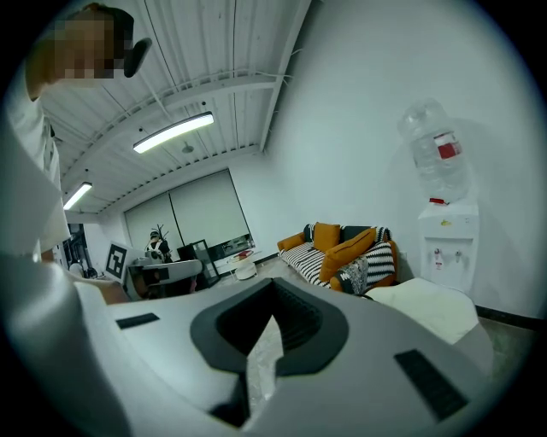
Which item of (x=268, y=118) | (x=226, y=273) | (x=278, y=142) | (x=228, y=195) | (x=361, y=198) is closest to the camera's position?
(x=361, y=198)

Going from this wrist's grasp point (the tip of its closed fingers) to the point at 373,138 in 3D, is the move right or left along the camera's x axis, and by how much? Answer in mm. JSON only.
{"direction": "right", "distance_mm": 809}

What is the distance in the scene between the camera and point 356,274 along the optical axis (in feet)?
2.35

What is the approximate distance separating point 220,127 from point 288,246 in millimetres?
2757

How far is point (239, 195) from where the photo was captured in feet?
10.68

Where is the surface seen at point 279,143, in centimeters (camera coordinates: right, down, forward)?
(12.0, -151.9, 257.0)

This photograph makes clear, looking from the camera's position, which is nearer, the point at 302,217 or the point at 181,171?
the point at 302,217

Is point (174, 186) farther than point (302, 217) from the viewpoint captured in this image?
Yes

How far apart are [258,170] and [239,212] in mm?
1249

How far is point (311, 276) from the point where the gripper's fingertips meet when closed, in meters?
1.27

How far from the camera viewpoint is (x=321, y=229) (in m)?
1.71

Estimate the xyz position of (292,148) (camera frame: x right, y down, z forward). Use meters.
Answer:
(0.339, -1.155, 2.119)

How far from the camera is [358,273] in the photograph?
2.356 ft

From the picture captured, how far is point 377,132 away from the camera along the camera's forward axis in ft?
2.42

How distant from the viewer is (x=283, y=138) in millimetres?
2310

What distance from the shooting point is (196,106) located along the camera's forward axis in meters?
1.51

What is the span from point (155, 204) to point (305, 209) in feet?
13.05

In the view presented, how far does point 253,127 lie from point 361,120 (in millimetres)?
2547

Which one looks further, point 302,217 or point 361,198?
point 302,217

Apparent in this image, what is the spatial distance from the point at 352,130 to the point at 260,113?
2132 mm

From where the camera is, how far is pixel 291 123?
6.142ft

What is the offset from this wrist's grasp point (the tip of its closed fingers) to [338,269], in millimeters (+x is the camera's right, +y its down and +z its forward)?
(470, 338, 709)

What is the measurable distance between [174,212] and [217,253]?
1.62 metres

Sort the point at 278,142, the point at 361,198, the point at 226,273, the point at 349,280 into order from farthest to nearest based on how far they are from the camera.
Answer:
the point at 226,273 → the point at 278,142 → the point at 361,198 → the point at 349,280

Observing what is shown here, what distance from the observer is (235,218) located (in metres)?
3.31

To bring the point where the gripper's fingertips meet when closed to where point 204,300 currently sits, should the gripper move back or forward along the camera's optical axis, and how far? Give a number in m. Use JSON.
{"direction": "back", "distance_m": 0.042}

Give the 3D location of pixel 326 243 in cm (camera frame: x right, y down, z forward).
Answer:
(67.3, 37.2, 153.3)
